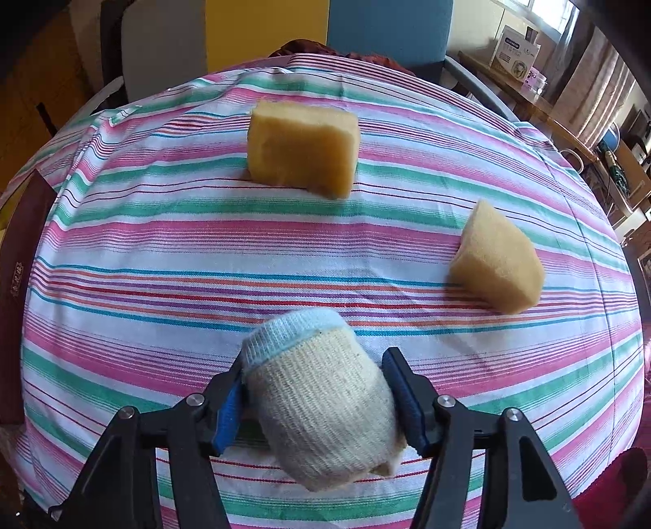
Looking through the camera, the spot at 170,147 is about 7.1 inches away.
Looking through the camera, the spot at 323,371 is about 3.4 inches away.
Looking through the camera, the spot at 473,339 is about 5.1 inches away.
